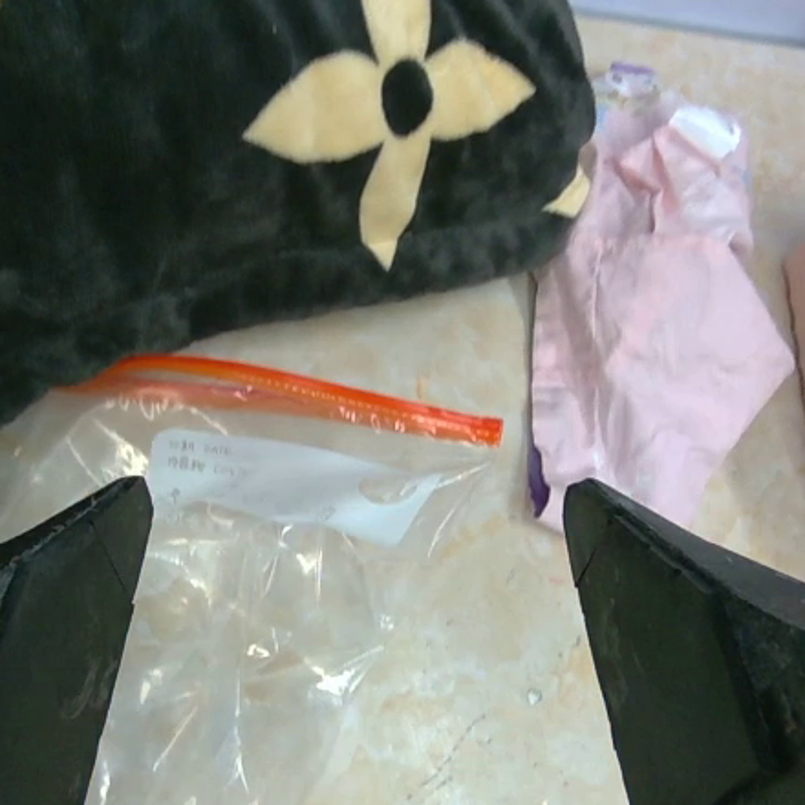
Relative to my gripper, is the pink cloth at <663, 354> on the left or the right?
right
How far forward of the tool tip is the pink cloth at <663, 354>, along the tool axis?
229mm
